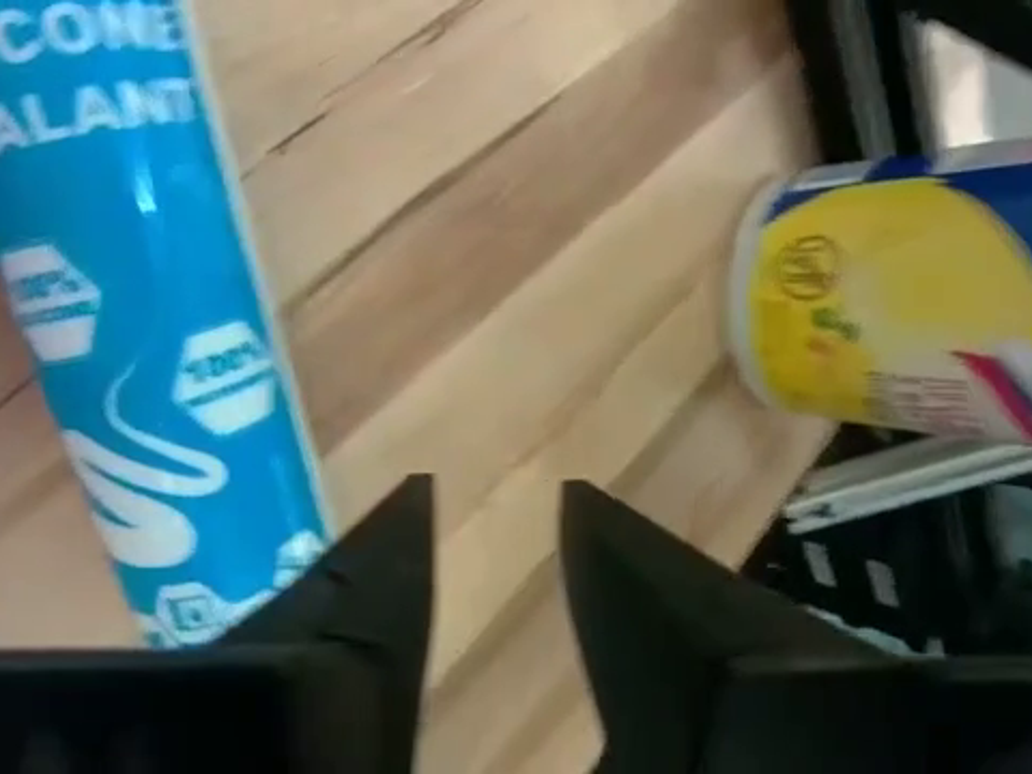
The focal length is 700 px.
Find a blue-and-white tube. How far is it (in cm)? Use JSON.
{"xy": [65, 84], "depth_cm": 11.5}
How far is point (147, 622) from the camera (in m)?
0.143
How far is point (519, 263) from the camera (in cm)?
23.3
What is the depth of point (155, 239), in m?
0.124
